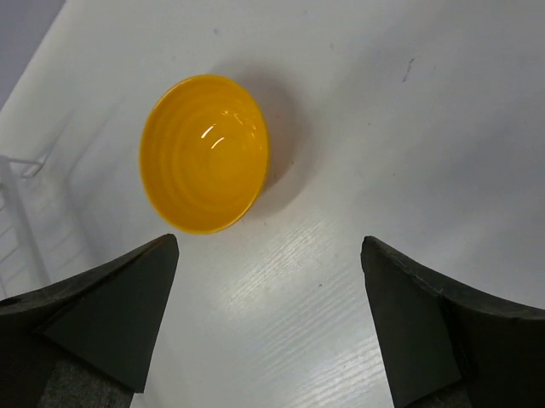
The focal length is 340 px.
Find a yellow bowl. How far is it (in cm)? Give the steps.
Location: (205, 140)
Opposite edges: (204, 75), (204, 233)
Apparent size = 233 − 75 = 158 px
True size ≈ 12.7 cm
Distance = focal length × true size ÷ apparent size = 340 × 12.7 ÷ 158 = 27.3 cm
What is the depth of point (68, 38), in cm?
40.7
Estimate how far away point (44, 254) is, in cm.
43.4
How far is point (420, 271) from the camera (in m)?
0.098
